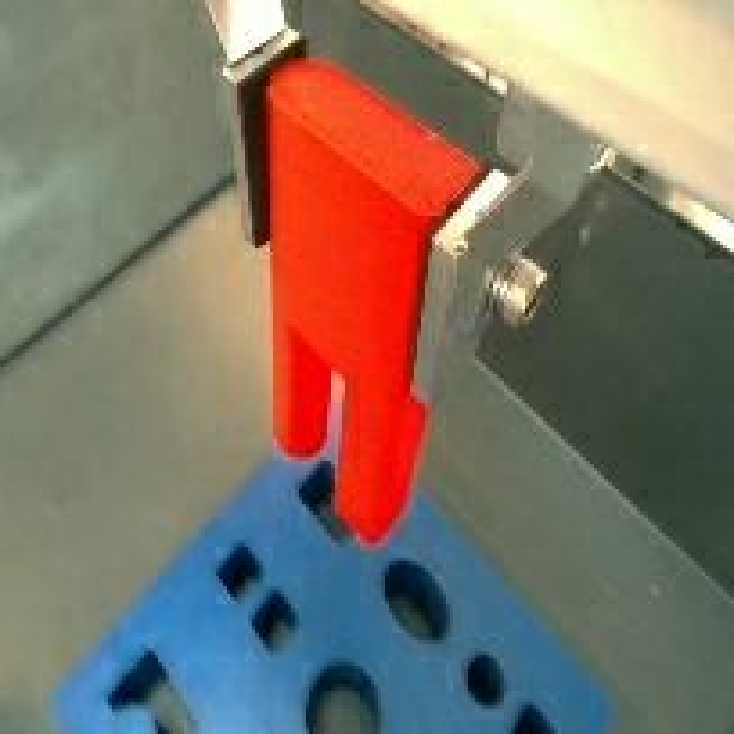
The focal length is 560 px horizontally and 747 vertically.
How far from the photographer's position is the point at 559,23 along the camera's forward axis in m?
0.073

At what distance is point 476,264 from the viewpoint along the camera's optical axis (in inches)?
4.26

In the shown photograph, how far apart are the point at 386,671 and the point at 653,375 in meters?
0.227

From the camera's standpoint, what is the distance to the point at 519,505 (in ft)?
1.420

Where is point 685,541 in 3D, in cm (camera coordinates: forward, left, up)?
(41.9, -22.9, -9.5)

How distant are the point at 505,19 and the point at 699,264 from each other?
0.312m

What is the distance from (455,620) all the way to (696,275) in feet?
0.676

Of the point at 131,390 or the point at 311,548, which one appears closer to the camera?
the point at 311,548

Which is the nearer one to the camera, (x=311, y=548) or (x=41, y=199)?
(x=311, y=548)

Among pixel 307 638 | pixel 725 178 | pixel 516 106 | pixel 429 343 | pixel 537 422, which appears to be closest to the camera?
pixel 725 178

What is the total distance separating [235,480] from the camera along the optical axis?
0.429m

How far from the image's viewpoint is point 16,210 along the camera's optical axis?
0.467 m

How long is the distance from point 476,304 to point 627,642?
0.352 metres

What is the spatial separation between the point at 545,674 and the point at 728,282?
0.644ft

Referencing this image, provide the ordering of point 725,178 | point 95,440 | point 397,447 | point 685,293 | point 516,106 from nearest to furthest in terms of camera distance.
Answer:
point 725,178 → point 516,106 → point 397,447 → point 685,293 → point 95,440

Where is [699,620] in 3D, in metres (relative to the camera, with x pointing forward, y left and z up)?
(0.402, -0.231, -0.133)

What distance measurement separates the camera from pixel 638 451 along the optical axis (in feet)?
1.362

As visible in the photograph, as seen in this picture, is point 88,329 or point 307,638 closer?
point 307,638

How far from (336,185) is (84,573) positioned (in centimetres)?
35.7

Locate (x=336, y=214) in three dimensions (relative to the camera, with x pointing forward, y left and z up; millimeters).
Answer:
(126, 7, 25)

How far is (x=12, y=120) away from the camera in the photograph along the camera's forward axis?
18.31 inches

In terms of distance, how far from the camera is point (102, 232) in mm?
507

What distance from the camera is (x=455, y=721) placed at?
1.023 feet
